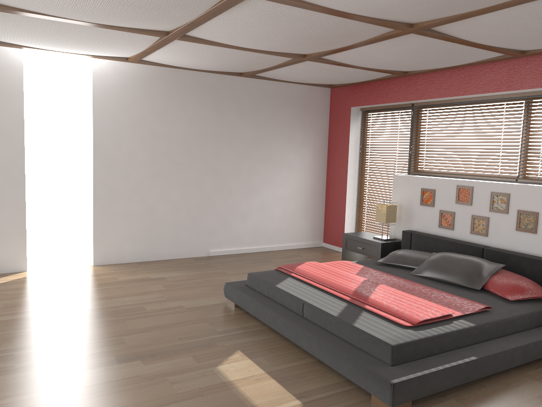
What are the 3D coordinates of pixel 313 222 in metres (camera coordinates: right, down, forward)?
(0.64, 0.30, 7.17)

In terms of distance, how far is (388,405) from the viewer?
259 centimetres

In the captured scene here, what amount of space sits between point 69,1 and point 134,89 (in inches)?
104

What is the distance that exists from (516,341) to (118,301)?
3.28 metres

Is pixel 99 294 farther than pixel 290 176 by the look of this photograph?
No

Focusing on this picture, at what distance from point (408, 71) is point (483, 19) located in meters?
2.19

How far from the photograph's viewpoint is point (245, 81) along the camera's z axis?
6.34m

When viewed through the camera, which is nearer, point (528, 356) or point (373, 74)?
point (528, 356)

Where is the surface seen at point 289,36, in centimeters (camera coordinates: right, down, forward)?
(15, -130, 368)

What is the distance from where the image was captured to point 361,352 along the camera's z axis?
294 centimetres

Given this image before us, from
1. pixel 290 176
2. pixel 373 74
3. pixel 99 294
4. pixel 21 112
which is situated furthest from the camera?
pixel 290 176

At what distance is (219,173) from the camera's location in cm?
630

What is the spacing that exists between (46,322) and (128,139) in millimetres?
2554

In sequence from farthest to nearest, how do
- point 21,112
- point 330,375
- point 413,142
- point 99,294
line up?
point 413,142 → point 21,112 → point 99,294 → point 330,375

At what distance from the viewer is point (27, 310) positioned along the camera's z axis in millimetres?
4005

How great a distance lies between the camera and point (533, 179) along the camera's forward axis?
464cm

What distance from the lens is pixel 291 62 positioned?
4908 mm

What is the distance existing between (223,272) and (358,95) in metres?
3.08

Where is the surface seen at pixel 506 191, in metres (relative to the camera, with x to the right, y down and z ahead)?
(2.29, -0.12, 4.57)

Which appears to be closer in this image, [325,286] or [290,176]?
[325,286]

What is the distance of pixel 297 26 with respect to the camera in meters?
3.43

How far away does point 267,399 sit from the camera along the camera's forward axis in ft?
8.87

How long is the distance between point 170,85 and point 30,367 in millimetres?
3801
